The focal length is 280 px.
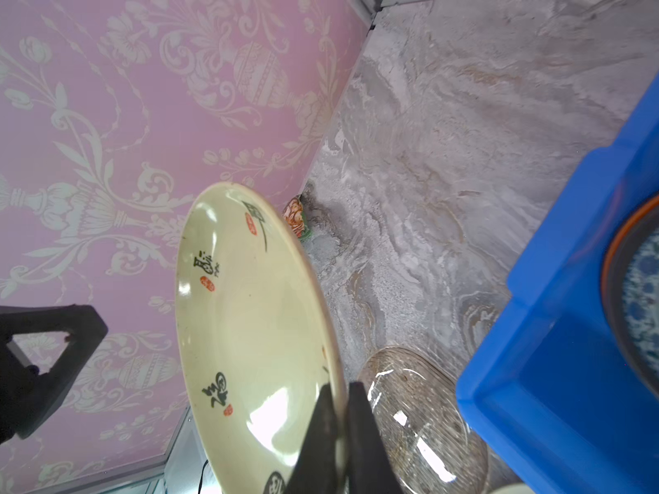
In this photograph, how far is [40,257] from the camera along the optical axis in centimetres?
39.6

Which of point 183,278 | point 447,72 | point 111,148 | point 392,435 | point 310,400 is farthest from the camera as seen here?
point 111,148

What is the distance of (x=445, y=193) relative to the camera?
0.307m

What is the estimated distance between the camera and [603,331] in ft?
0.640

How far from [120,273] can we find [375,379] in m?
0.426

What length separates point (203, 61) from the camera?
40.0 cm

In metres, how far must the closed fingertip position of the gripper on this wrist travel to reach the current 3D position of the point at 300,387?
0.037

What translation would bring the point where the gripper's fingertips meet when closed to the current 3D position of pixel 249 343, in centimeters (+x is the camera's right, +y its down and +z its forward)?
(-4.6, 0.1, 6.1)

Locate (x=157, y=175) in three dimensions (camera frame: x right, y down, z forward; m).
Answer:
(-0.261, -0.102, 0.430)

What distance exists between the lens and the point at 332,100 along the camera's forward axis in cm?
54.0

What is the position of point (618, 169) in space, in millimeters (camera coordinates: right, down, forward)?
(152, -38, 139)

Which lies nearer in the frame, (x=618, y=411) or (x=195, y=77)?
(x=618, y=411)

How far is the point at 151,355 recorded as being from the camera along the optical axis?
555 millimetres

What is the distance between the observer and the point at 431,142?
0.331 m

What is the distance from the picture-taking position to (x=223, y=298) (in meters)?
0.171

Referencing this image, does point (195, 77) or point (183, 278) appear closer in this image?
point (183, 278)

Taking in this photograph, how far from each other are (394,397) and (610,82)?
339 mm

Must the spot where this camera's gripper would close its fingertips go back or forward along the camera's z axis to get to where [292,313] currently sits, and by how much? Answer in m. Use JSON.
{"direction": "forward", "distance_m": 0.030}

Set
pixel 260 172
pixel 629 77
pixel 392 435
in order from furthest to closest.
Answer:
pixel 260 172
pixel 392 435
pixel 629 77

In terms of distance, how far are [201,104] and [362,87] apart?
0.813ft

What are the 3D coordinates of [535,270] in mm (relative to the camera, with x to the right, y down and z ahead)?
(120, 13, 157)

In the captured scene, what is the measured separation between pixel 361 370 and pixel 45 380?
28.1 cm

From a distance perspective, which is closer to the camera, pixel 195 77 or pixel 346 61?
pixel 195 77

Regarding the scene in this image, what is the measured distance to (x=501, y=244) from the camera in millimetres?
258

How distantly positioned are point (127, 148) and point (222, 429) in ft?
1.282

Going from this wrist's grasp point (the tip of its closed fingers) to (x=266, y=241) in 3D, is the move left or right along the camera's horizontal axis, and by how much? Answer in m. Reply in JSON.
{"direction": "left", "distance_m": 0.031}

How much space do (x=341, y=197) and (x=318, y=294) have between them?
1.145 ft
